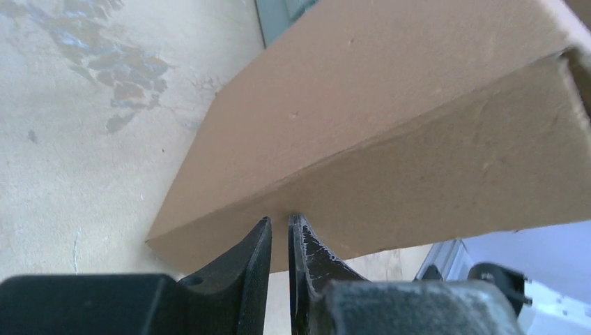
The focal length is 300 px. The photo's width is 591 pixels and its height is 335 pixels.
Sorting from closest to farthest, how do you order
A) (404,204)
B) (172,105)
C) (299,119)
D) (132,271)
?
(404,204), (299,119), (132,271), (172,105)

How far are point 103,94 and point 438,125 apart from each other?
0.30 metres

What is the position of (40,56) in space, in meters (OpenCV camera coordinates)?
(-0.225, -0.098, 0.256)

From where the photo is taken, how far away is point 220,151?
0.22 m

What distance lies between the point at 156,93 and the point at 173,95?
1.9cm

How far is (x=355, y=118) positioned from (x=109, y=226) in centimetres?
22.6

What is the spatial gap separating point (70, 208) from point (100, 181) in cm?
3.1

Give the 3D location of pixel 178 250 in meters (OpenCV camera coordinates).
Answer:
(-0.089, 0.059, 0.218)

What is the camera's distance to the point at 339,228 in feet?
0.49

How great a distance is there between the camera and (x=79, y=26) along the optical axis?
0.29 meters

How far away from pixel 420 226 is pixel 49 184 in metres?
0.26

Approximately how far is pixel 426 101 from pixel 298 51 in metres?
0.14

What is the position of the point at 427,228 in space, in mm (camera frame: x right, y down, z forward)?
(56, 26, 131)

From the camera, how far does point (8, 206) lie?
20.7 centimetres

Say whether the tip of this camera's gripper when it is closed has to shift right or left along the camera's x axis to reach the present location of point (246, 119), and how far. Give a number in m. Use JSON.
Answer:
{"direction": "left", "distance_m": 0.031}

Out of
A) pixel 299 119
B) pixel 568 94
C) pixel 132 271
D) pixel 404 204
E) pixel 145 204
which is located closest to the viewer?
pixel 568 94

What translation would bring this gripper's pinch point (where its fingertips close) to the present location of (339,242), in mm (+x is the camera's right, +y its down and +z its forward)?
(29, 13, 8)

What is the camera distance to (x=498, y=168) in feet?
0.33

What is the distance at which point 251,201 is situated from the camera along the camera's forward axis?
0.15 metres

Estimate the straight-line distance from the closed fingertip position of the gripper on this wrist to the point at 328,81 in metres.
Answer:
0.08

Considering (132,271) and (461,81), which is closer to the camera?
(461,81)

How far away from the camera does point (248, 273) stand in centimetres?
8.1

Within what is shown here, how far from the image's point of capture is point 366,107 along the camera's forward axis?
122mm

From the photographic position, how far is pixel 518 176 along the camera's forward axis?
101mm

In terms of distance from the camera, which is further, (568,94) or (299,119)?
(299,119)

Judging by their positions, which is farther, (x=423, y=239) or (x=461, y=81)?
(x=423, y=239)

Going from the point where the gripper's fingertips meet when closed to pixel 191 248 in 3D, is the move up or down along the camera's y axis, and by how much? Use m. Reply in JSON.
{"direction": "down", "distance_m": 0.031}
